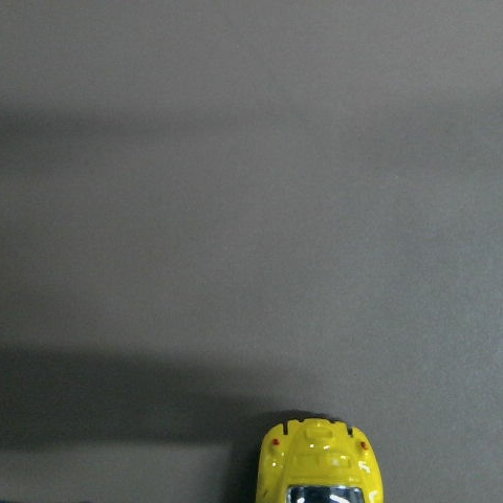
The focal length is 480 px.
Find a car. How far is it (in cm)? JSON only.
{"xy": [316, 460], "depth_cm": 17.4}
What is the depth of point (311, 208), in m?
0.203
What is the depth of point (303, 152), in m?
0.205
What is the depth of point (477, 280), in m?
0.201
